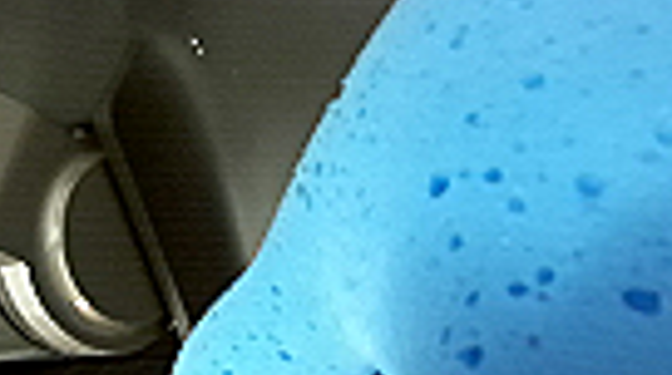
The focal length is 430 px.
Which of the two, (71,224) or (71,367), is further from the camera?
(71,367)

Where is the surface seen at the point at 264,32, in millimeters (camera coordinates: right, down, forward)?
(-39, -85, 239)

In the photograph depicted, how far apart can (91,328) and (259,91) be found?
0.15 metres

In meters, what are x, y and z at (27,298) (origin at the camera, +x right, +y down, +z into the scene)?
(-0.147, 0.053, 0.205)

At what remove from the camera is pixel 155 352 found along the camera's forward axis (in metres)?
0.29

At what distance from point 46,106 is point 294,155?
0.22 m

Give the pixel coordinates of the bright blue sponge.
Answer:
(536,194)

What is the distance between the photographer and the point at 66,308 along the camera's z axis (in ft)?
0.70

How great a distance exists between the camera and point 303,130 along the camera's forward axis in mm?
241

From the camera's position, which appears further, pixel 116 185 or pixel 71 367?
pixel 71 367

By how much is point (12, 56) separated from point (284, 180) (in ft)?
0.84

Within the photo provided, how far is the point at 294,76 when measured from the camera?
0.24 meters

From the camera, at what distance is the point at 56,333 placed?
213 mm

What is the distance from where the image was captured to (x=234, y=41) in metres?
0.24

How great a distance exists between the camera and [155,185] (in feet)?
0.80

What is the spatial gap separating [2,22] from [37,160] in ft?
0.66

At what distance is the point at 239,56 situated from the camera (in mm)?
245

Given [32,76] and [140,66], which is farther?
[32,76]
